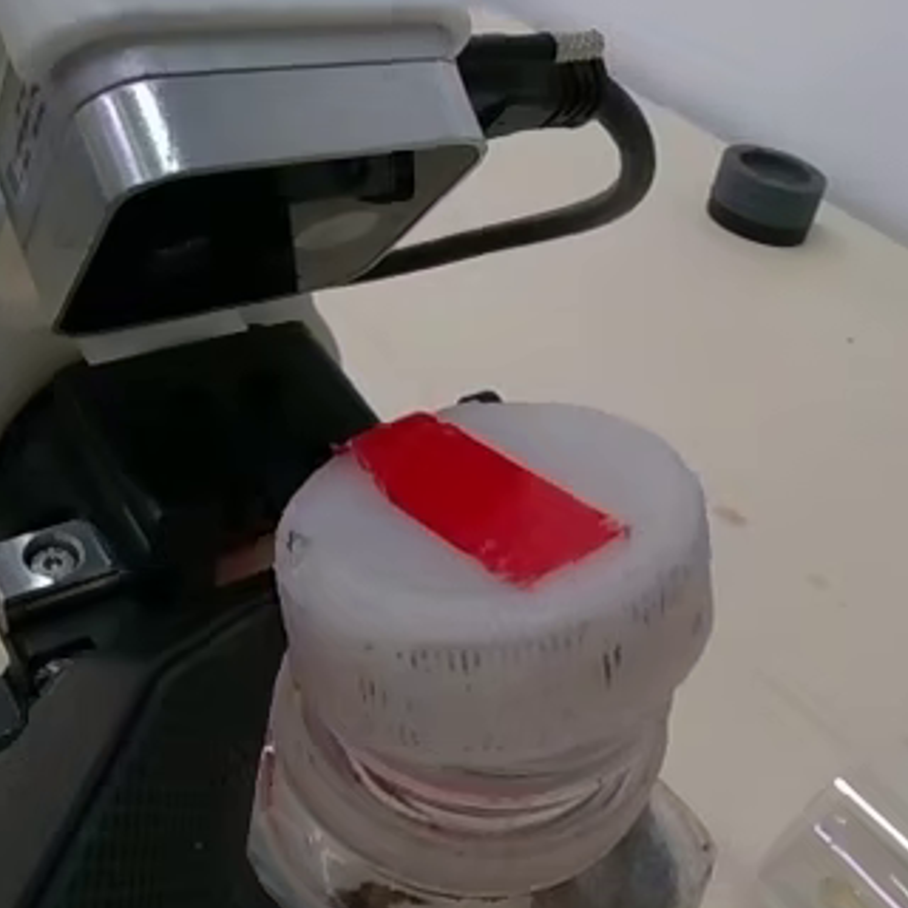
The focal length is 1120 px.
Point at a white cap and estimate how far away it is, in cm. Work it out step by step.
Location: (495, 571)
Edges: (282, 591), (710, 591)
Span in the image = 710 - 282 = 428 px
True span ~ 3.9 cm
Depth = focal length * true span / span in the image = 1120 * 3.9 / 428 = 10.2 cm
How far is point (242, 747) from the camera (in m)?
0.09
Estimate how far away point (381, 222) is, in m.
0.13
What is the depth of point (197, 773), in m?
0.08
